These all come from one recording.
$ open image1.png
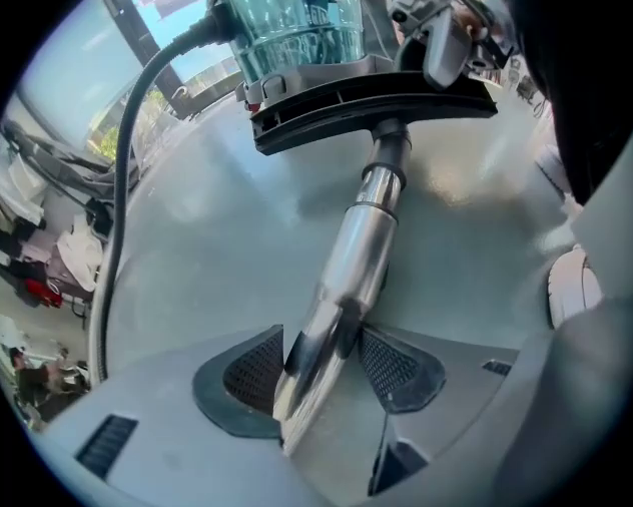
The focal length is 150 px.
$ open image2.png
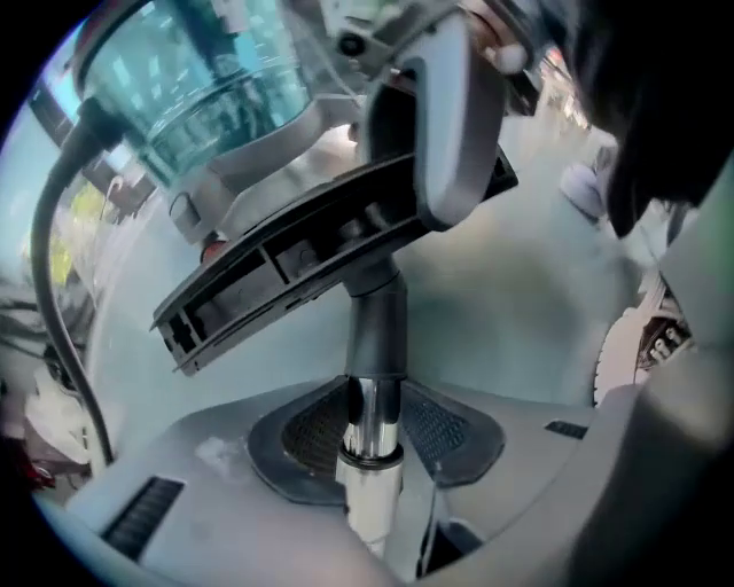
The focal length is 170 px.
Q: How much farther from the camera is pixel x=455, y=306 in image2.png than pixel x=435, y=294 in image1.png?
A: 3.7 centimetres
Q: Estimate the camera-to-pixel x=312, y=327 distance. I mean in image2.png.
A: 14.2 centimetres
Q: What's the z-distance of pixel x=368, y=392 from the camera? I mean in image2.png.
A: 9.2 centimetres
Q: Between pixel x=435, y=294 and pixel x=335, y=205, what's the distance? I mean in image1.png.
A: 12.0 centimetres
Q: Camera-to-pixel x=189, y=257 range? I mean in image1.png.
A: 17.4 centimetres
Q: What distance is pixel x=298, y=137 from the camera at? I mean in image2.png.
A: 16.0 centimetres
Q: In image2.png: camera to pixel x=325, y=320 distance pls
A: 14.3 centimetres
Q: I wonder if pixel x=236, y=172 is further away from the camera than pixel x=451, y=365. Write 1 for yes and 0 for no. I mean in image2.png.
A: 1
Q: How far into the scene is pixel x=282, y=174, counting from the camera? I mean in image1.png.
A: 18.5 centimetres
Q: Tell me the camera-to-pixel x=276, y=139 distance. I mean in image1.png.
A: 12.0 centimetres
